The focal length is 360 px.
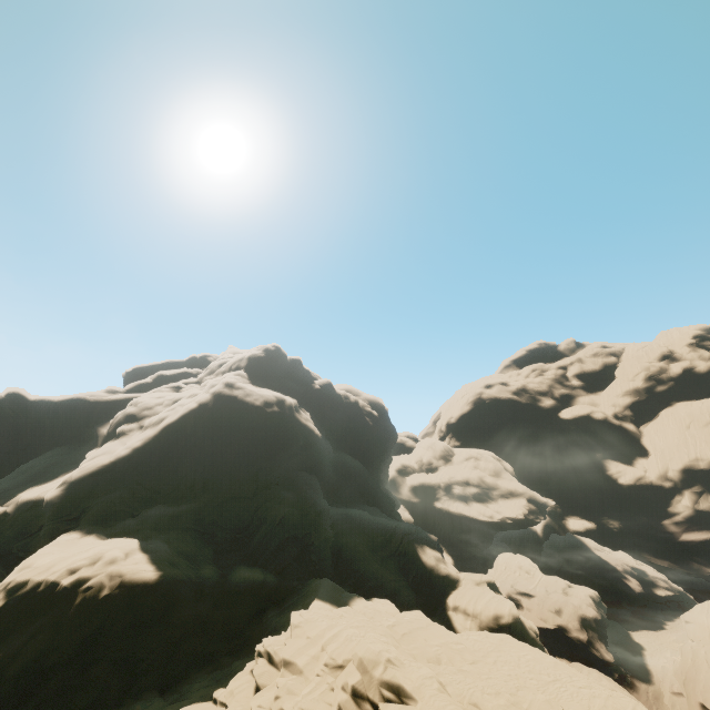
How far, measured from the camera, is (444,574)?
37.3m

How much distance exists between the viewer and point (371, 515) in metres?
43.4

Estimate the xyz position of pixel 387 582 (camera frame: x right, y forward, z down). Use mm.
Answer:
(3195, 34656, 22256)

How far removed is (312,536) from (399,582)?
1075 centimetres

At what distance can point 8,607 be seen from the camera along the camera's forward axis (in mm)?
19453

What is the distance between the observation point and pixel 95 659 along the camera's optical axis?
18.9 metres

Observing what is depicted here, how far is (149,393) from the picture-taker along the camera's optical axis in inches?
1804

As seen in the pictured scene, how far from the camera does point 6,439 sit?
134ft

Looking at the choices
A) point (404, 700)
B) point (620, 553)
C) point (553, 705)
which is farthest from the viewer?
point (620, 553)

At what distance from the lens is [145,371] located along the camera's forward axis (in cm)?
6253

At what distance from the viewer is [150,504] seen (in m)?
31.1

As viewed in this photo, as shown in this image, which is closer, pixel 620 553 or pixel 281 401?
pixel 281 401

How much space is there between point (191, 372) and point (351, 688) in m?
49.0

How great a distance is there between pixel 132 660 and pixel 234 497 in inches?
574

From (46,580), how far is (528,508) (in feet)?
234

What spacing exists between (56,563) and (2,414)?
3091 centimetres

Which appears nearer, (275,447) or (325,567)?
(325,567)

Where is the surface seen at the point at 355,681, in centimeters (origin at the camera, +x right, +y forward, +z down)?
(2, 1537, 1414)

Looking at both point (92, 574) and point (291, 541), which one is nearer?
point (92, 574)

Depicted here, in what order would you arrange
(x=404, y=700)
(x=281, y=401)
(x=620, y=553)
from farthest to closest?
(x=620, y=553), (x=281, y=401), (x=404, y=700)

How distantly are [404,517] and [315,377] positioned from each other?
122ft

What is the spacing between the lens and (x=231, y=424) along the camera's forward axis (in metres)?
37.4

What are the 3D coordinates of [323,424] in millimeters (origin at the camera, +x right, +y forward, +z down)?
(-4971, 55812, 10901)
